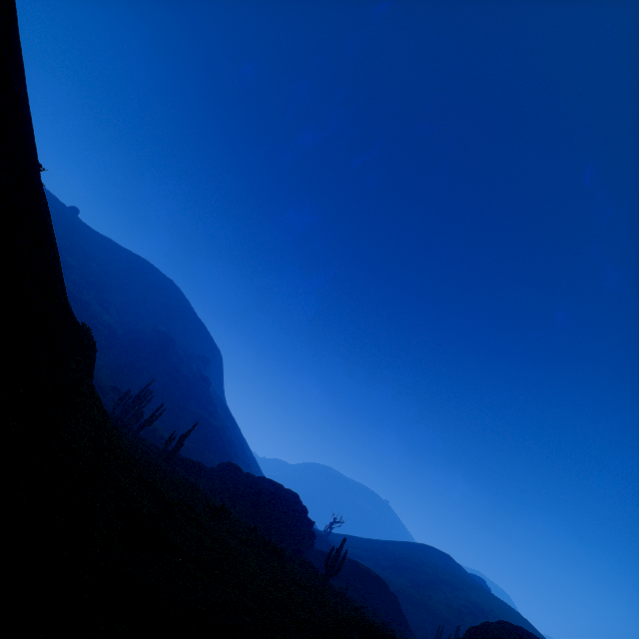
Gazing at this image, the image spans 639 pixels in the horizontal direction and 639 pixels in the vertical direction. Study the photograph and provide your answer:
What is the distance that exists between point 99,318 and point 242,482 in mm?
58129

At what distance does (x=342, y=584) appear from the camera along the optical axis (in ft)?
120

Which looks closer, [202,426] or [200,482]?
[200,482]

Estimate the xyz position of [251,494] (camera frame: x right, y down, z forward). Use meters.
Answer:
(-7.14, 18.29, 33.34)

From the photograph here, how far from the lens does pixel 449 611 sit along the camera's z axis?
58.3 meters

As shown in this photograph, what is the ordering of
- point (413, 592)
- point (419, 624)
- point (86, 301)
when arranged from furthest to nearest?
point (86, 301), point (413, 592), point (419, 624)

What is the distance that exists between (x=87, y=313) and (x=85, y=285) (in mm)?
14662

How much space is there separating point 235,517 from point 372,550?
73.3 m

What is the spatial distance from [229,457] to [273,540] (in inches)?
1866

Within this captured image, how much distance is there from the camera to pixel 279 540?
106ft

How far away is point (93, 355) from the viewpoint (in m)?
11.0

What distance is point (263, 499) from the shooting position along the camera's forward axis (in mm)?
33281

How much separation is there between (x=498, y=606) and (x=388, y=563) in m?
23.5

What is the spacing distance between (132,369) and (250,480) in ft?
144

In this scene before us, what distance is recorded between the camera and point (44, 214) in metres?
6.95

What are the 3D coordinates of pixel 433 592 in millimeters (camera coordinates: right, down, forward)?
(22419, 53552, 62656)

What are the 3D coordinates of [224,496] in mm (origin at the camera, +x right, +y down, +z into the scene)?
(-9867, 18339, 33062)

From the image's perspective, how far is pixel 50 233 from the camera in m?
7.43

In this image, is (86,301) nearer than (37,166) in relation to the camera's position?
No

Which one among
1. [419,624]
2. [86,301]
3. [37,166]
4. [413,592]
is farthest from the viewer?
[86,301]

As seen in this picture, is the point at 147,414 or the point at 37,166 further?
the point at 147,414

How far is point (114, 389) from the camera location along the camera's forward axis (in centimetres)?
5025

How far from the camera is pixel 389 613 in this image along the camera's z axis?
122 feet
